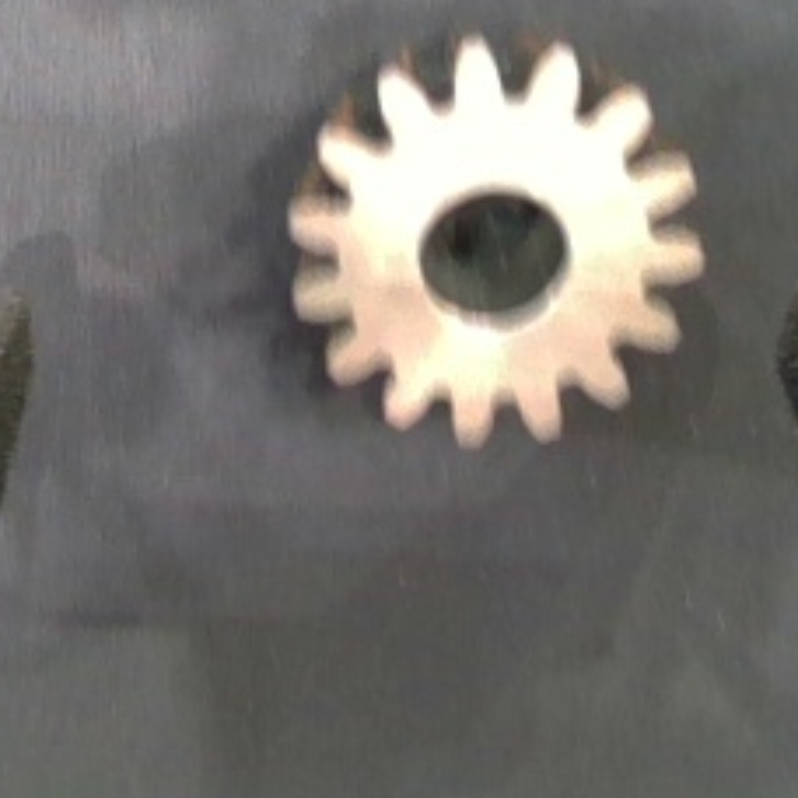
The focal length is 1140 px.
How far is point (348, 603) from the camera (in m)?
0.17
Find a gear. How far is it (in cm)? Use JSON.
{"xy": [491, 250], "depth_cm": 13.6}
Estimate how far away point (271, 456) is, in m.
0.16
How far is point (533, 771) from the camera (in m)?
0.18
